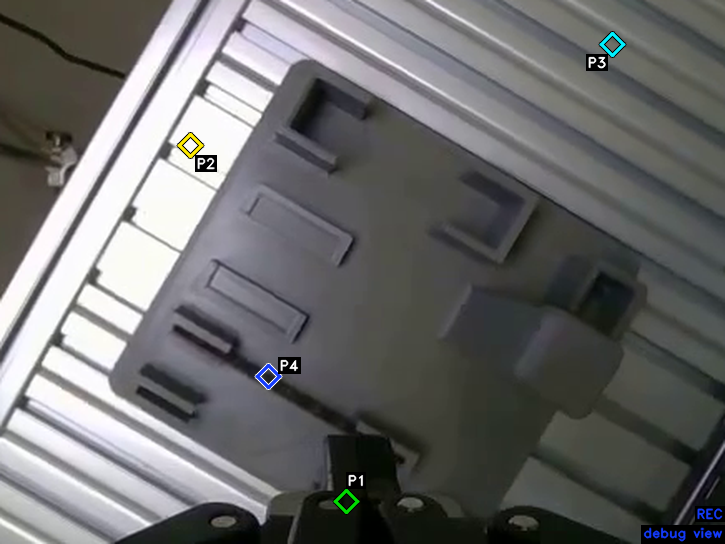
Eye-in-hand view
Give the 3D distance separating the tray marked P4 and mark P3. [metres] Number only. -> 0.259
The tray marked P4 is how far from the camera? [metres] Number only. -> 0.346
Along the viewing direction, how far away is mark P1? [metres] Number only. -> 0.117
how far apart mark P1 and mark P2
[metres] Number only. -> 0.270
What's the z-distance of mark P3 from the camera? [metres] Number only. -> 0.366
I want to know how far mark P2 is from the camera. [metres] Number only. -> 0.348
